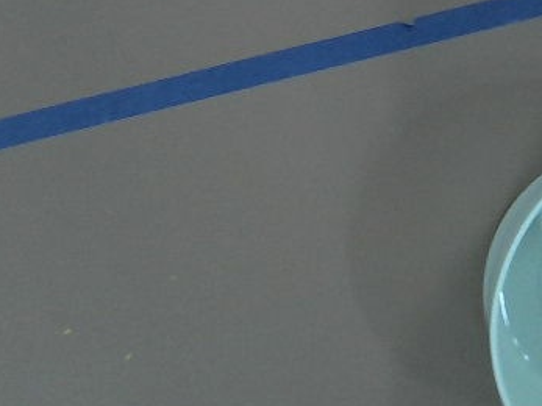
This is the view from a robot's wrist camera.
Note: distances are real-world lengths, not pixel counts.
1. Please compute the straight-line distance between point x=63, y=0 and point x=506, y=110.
~0.167 metres
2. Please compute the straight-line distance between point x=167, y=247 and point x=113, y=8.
~0.089 metres
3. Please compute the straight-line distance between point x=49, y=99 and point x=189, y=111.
~0.050 metres
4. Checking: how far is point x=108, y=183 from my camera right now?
~0.268 metres
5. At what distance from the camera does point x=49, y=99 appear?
~0.263 metres
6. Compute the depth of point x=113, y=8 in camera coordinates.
~0.259 metres
